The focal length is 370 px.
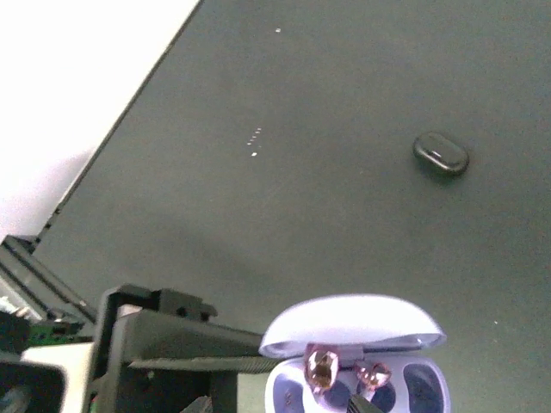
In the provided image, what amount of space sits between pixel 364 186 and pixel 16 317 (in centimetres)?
40.6

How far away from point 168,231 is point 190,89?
0.825 feet

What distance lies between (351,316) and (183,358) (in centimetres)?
6.9

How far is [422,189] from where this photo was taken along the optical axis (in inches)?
17.57

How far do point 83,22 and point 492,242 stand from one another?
0.652m

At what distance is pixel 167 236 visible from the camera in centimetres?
53.6

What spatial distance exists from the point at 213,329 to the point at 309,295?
0.992 ft

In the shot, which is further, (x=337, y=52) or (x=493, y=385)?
(x=337, y=52)

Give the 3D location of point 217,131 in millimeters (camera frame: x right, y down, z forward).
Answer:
(-90, -117, 576)

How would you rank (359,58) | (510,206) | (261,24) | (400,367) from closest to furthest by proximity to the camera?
(400,367) → (510,206) → (359,58) → (261,24)

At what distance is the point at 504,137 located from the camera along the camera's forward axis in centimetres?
43.9

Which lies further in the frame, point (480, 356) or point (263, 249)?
point (263, 249)

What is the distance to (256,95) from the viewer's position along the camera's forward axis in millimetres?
576

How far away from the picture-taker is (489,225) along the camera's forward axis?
41.0 cm

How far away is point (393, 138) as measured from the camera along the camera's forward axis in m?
0.481

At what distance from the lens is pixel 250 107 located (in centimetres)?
57.2

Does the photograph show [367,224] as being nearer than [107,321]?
No

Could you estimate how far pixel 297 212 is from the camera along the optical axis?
48.7 centimetres

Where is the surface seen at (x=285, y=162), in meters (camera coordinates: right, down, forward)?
(0.014, -0.062, 0.519)

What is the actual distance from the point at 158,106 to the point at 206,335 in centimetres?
56.1

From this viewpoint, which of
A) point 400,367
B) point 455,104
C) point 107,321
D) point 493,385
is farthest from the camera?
point 455,104

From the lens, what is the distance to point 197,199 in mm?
543

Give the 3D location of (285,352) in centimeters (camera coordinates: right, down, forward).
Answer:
(0.4, 5.5, 14.1)
